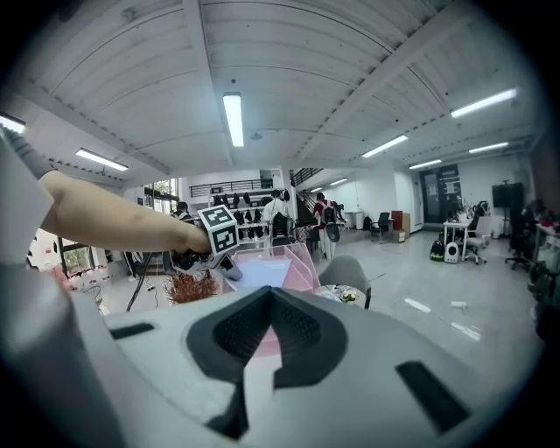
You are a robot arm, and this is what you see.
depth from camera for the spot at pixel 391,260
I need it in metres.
The spot at pixel 391,260 sits about 2.32 m away.
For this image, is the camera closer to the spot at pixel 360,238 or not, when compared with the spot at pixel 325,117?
No.
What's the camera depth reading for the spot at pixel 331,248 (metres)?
Roughly 2.95 m.
